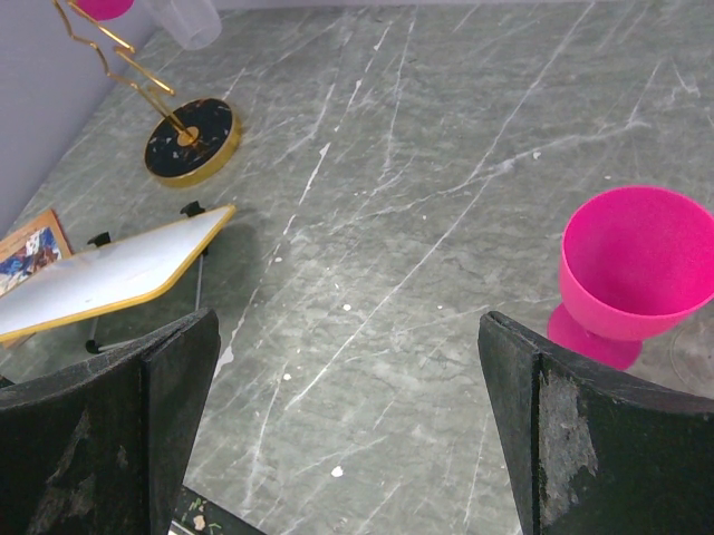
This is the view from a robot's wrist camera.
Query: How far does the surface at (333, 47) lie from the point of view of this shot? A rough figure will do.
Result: 667 millimetres.
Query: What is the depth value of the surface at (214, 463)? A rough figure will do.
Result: I'd estimate 432 millimetres.
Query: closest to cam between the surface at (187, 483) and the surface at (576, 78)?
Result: The surface at (187, 483) sits closer.
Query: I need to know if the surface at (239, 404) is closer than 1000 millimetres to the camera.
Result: yep
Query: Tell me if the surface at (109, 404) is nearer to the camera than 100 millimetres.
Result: yep
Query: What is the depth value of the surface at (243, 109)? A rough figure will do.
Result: It's roughly 663 millimetres from the lens.
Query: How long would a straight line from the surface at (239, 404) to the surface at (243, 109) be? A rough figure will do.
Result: The distance is about 437 millimetres.
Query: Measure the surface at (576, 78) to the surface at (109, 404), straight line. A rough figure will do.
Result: Just about 576 millimetres.
